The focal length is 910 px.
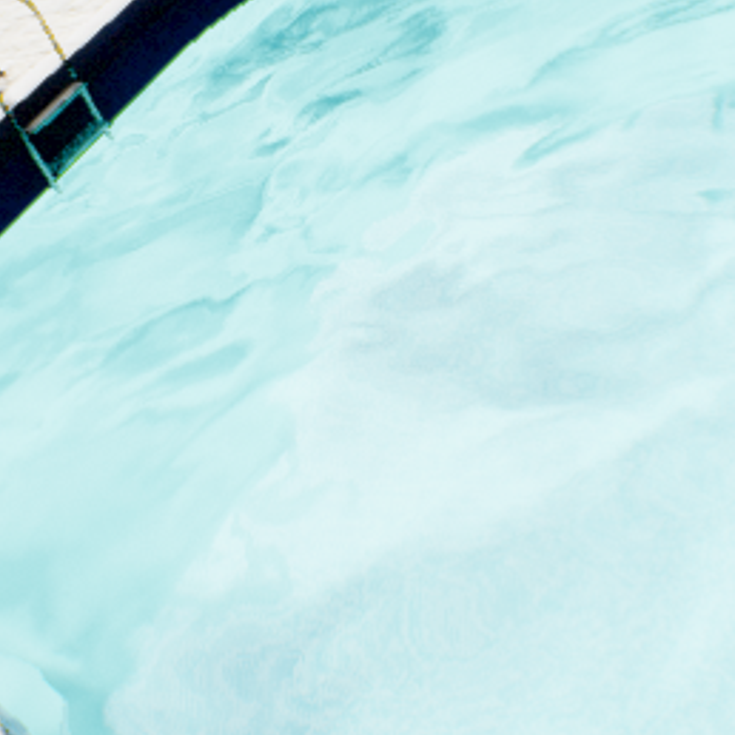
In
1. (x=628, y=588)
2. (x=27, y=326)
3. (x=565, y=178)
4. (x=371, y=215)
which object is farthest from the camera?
(x=371, y=215)

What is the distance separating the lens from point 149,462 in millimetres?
7093

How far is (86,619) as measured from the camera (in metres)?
6.30

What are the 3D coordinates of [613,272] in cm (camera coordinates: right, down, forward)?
(179, -76, 686)

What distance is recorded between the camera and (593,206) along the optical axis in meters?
7.41

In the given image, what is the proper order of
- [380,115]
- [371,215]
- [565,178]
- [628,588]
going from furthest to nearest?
[380,115] → [371,215] → [565,178] → [628,588]

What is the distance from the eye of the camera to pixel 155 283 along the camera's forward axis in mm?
7879

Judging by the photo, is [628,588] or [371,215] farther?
[371,215]

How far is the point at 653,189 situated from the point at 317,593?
4055mm

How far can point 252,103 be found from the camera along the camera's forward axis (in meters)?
8.54

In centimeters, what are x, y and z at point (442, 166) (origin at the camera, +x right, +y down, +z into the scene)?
(70, -193, 846)

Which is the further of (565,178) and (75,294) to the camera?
(565,178)

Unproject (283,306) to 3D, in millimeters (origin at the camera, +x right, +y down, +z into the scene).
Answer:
(-740, -572, 7840)

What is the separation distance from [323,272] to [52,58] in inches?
114

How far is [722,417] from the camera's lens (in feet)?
19.0

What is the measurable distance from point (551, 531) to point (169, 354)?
12.2 ft

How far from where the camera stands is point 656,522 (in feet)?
18.0

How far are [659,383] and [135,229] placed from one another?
169 inches

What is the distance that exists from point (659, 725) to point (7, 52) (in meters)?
6.74

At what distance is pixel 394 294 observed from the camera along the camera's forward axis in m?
7.47

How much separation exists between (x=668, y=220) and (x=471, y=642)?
3.52m

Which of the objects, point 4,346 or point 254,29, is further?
point 254,29

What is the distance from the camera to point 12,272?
21.6ft
